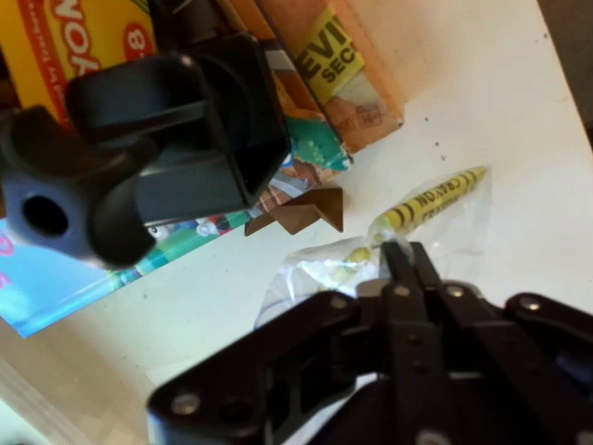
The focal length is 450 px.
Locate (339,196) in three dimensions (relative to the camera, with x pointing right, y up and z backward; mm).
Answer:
(27, 16, -282)

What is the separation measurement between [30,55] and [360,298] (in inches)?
4.75

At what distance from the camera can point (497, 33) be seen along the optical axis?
0.745ft

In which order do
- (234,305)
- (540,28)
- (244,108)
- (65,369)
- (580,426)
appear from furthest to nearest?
(65,369) > (234,305) > (540,28) > (244,108) > (580,426)

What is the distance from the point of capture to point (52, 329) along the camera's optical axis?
40.2cm

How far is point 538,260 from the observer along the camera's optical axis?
28.0 centimetres

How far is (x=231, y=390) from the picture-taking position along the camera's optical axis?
89 millimetres

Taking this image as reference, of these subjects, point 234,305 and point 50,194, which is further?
point 234,305

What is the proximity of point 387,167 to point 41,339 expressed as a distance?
13.43 inches

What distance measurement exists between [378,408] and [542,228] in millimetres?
230

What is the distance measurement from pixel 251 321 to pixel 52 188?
26.4 cm

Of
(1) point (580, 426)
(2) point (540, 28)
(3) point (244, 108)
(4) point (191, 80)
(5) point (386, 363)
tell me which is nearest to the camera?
(1) point (580, 426)

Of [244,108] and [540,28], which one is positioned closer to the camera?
[244,108]

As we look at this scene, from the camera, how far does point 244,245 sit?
1.051 feet

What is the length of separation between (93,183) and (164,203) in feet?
0.162

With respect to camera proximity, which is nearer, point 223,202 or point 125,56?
point 223,202

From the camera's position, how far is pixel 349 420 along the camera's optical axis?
0.275 feet

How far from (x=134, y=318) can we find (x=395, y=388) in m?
0.334

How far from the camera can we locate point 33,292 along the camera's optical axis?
0.290m

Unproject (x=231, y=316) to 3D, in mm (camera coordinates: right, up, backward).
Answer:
(-50, -73, -355)

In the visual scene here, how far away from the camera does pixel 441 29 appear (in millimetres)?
232

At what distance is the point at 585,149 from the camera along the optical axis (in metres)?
0.244

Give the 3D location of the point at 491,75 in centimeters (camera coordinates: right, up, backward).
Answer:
(10.4, 7.8, -23.7)
